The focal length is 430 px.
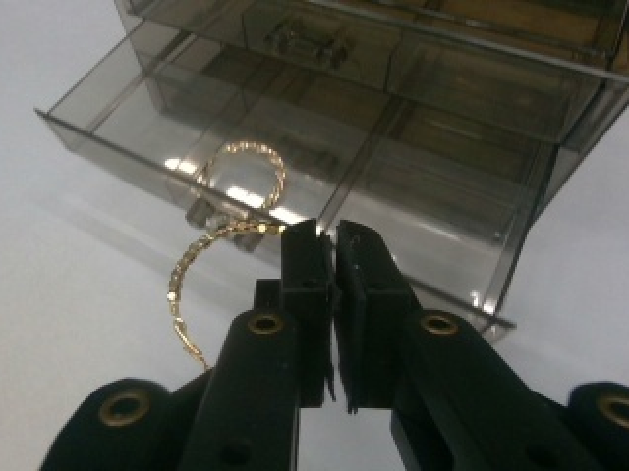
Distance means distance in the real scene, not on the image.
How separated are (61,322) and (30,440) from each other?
5.4 centimetres

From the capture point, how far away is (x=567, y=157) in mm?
172

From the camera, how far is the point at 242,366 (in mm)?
61

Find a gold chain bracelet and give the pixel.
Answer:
(189, 254)

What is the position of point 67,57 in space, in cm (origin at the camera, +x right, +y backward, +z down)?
(-19.5, -32.3, -14.1)

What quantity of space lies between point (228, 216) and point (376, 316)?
4.63 inches

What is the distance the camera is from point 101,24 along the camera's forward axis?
346 millimetres

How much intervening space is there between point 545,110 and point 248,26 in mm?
129

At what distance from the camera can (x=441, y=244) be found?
0.751ft

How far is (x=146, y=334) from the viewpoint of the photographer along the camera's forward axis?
203 millimetres

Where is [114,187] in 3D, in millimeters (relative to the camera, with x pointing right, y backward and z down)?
(-122, -252, -29)

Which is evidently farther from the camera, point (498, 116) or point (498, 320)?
point (498, 116)

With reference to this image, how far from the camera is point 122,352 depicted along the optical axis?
19.8 centimetres

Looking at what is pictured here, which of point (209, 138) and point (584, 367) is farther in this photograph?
point (209, 138)

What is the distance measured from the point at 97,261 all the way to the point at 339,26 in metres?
0.170

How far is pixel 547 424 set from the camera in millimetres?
52

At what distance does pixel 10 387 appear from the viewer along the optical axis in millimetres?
188

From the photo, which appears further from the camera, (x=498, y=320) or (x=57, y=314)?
(x=57, y=314)
